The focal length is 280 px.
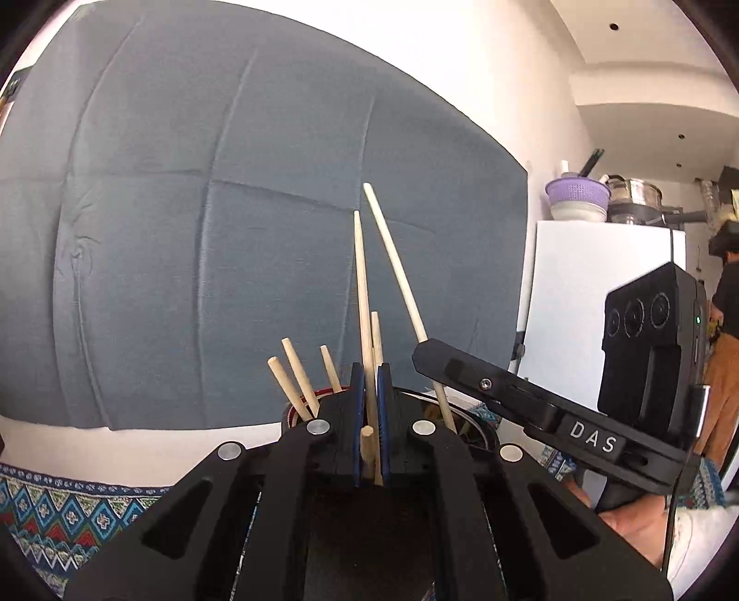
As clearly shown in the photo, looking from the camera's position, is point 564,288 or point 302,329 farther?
point 564,288

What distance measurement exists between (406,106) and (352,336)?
0.40 m

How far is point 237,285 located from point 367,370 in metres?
0.24

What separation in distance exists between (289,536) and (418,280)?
45.8 cm

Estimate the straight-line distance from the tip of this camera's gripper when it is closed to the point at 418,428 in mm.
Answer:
55

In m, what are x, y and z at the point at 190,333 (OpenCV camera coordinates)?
(-0.203, 0.035, 0.279)

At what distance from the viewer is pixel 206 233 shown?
0.27 m

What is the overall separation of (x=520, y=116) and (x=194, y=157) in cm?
91.9

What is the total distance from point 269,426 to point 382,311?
9.51 inches

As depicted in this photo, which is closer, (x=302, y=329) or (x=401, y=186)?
(x=302, y=329)

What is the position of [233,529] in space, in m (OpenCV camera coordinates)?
(-0.031, 0.052, 0.044)

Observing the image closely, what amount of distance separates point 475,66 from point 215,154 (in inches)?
27.25

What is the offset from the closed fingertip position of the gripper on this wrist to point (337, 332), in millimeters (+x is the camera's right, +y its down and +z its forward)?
(-44, 8, 268)

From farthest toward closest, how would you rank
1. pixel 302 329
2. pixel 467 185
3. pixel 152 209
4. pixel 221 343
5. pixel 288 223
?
pixel 467 185 → pixel 302 329 → pixel 288 223 → pixel 221 343 → pixel 152 209

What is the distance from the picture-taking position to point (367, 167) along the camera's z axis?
38.8 cm

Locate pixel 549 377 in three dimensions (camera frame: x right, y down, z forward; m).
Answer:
(0.553, 0.228, 0.724)

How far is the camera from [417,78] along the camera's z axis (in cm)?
41.8

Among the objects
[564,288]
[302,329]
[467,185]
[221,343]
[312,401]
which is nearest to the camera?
[312,401]

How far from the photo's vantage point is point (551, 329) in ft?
2.41

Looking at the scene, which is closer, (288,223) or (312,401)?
(312,401)

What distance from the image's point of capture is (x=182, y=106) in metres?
0.22

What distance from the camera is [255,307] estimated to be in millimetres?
323

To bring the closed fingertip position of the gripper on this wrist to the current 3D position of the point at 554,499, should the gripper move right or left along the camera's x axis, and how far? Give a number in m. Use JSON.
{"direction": "right", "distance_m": 0.044}

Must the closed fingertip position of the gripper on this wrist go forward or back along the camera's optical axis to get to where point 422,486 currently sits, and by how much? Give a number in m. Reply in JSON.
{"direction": "back", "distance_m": 0.065}

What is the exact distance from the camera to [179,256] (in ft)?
0.85

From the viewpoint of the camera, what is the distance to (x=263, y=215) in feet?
1.02

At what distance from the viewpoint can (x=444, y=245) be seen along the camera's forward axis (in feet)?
1.67
